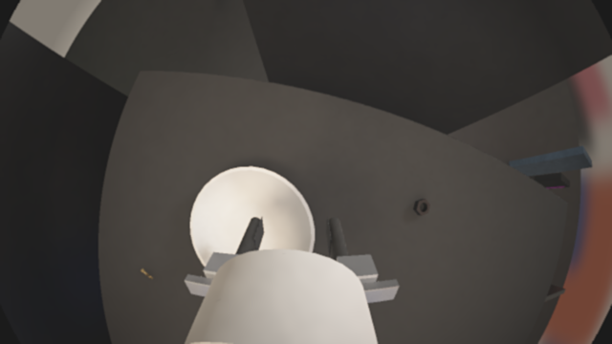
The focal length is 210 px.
The surface at 260,181 has a depth from the camera of 190 mm.
The bowl at 246,201 lies at a distance from the nut at 425,206 of about 189 mm.
The direct distance between the surface at 479,14 and the surface at 484,204 works out to 425 mm.
In camera coordinates, the bowl at 246,201 has a depth of 198 mm.
The distance between the lens and the nut at 425,206 is 198 mm.
